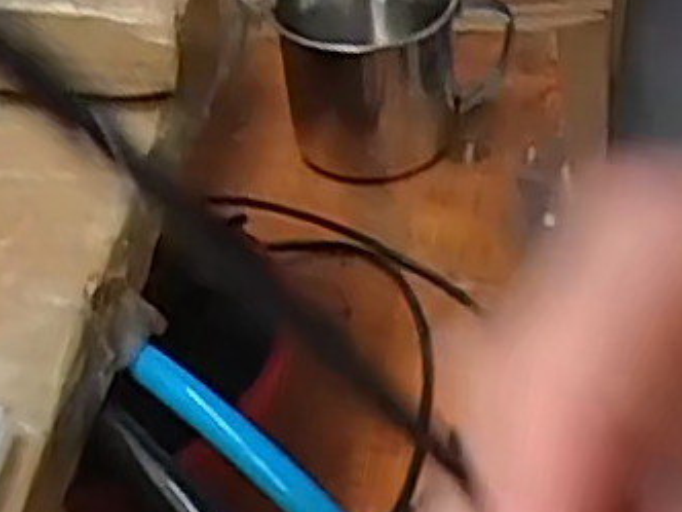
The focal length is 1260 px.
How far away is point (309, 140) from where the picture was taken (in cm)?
53.4

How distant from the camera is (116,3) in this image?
297mm

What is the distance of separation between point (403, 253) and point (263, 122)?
4.14 inches

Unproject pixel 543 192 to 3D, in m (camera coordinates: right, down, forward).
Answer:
(0.082, -0.026, 0.506)

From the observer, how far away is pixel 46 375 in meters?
0.24

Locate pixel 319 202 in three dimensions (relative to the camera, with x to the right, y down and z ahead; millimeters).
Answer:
(-9, -22, 524)

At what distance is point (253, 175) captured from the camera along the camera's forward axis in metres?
0.55

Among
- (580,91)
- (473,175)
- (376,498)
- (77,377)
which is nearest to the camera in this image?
(77,377)

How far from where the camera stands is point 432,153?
52.2cm

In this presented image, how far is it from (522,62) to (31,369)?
0.40 meters

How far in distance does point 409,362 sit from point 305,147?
0.450 feet

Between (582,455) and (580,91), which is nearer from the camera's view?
(582,455)

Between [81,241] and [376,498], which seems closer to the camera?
[81,241]

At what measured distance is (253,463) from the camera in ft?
0.81

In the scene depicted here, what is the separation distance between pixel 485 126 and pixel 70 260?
0.31 meters

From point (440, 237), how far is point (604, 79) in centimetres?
109.6

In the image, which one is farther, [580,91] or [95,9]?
[580,91]

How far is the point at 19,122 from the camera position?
11.89 inches

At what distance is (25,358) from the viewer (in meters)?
0.24

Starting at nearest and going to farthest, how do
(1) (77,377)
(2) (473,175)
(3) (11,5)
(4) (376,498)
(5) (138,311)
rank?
(1) (77,377) < (5) (138,311) < (3) (11,5) < (4) (376,498) < (2) (473,175)

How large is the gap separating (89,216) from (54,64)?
0.153 feet

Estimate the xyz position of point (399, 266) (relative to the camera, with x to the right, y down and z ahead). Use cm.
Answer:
(2.2, 0.4, 47.6)

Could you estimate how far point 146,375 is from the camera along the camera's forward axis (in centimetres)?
25.9
